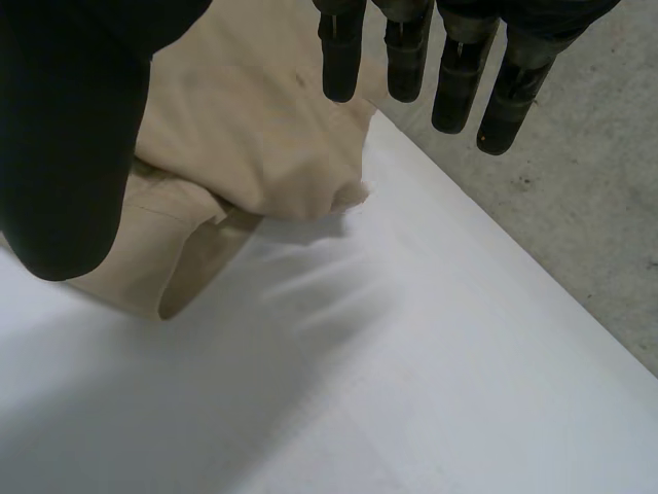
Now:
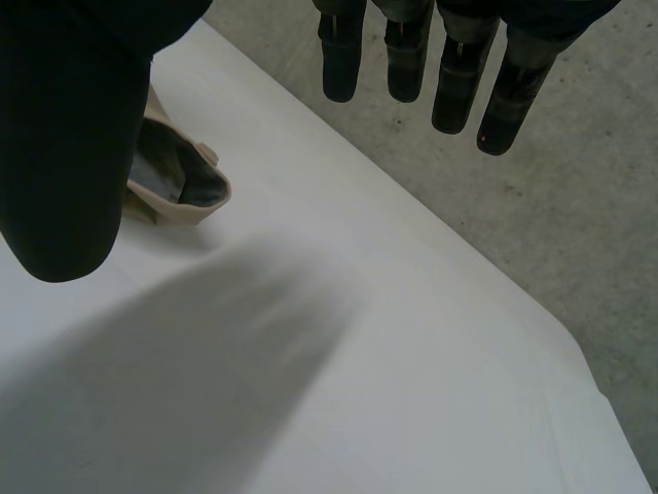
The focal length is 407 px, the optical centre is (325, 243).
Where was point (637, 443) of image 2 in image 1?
out of view
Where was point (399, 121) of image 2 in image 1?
[527, 181]
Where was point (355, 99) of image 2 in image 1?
[480, 154]
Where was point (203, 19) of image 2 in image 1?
hidden
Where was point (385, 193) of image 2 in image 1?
[505, 255]
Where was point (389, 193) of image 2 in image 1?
[509, 255]
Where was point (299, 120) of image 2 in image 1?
[422, 172]
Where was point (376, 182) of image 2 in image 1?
[497, 242]
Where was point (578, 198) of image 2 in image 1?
out of view
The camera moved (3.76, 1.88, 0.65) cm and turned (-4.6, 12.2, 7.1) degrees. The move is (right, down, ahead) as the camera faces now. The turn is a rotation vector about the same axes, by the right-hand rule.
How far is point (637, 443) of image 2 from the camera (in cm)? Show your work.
In image 1: out of view, so can't triangulate
Estimated depth ~ 68.5 cm
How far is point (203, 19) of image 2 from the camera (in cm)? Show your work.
In image 1: hidden, so can't triangulate
Estimated depth ~ 71.3 cm
